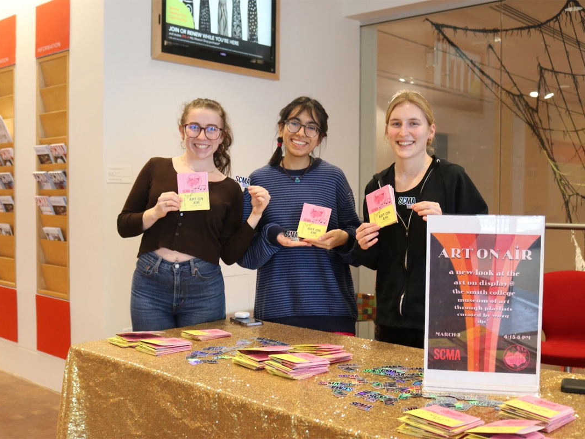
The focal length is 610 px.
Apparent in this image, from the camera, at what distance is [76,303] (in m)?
3.91

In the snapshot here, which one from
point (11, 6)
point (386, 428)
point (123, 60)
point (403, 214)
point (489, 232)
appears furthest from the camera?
point (11, 6)

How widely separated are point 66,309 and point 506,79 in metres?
3.64

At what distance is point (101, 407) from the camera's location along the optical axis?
1.86 metres

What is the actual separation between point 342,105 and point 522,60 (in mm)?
1462

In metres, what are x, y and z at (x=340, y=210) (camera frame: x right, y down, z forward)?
(0.20, -0.04, 2.58)

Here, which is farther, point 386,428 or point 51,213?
point 51,213

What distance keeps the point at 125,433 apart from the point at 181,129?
1.27 metres

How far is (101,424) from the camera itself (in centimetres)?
185

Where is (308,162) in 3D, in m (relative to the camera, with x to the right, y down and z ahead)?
(0.07, -0.24, 2.56)

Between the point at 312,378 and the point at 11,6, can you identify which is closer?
the point at 312,378

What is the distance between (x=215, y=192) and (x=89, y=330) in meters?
1.80

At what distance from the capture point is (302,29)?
4.92m

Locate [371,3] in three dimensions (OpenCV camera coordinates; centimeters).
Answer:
(66, -180, 512)

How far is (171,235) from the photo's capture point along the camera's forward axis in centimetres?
242

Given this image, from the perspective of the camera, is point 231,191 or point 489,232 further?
point 231,191

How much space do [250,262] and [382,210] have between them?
2.16 ft

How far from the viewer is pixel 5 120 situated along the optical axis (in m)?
4.61

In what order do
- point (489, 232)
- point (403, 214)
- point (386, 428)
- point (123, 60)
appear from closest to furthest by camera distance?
point (386, 428), point (489, 232), point (403, 214), point (123, 60)

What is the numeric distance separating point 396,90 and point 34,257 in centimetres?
322

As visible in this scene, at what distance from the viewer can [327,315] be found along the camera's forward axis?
2470 mm

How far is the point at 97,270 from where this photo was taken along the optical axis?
12.3 ft

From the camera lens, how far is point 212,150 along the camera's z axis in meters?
2.51
